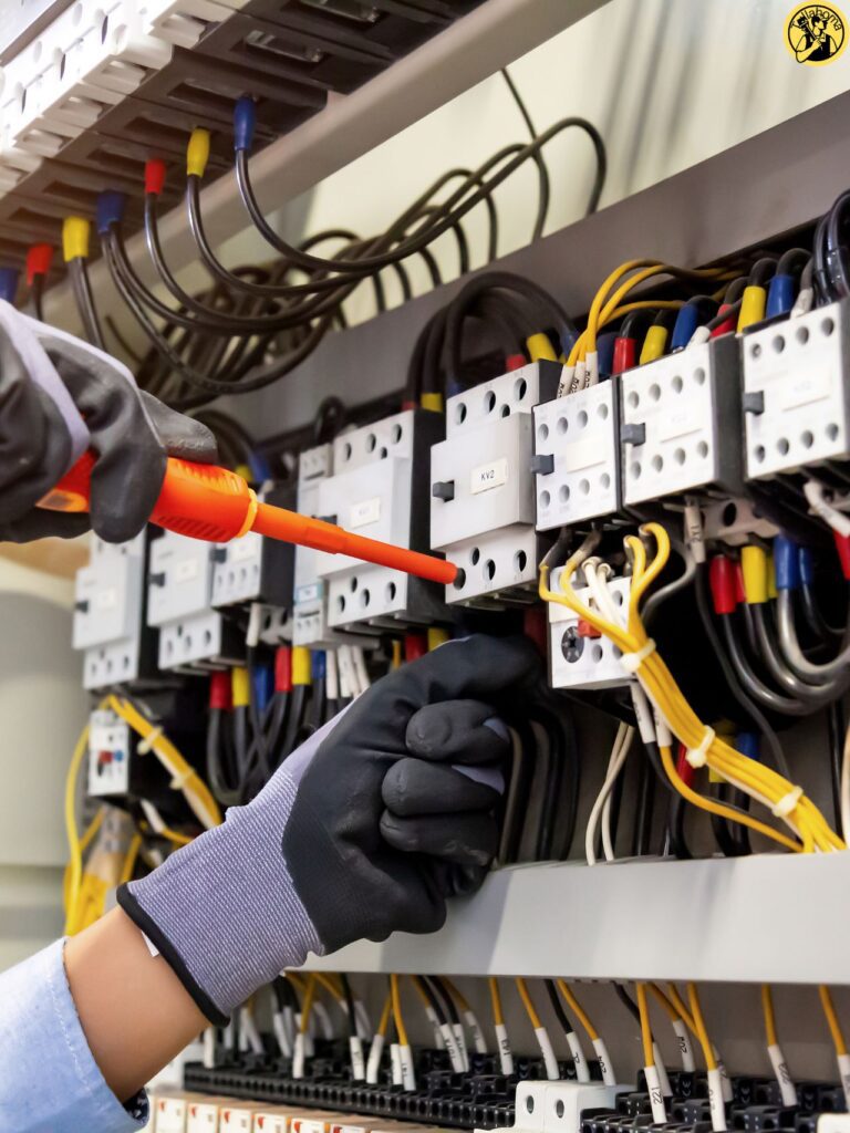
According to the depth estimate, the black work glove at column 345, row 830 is 864 mm from the camera.
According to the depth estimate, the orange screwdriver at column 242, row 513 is 837 mm from the camera.
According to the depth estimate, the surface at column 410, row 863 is 890 mm from the camera.
